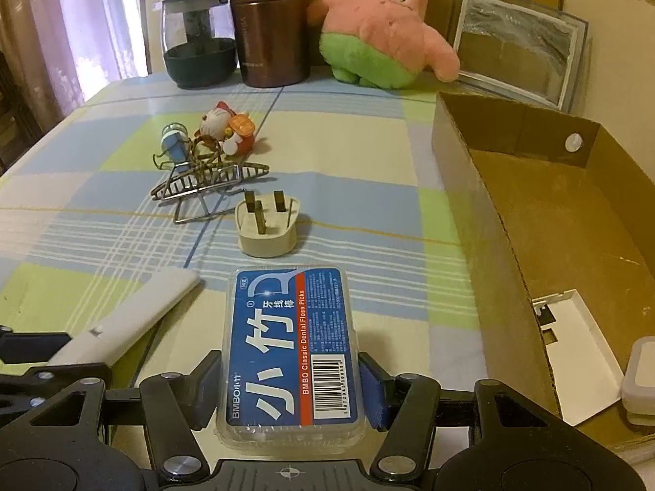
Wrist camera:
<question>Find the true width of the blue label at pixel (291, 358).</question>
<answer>4.3 centimetres</answer>
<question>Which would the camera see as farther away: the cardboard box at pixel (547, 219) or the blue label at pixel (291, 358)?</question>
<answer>the cardboard box</answer>
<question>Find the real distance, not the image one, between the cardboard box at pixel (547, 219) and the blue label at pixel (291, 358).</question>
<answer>28.0 centimetres</answer>
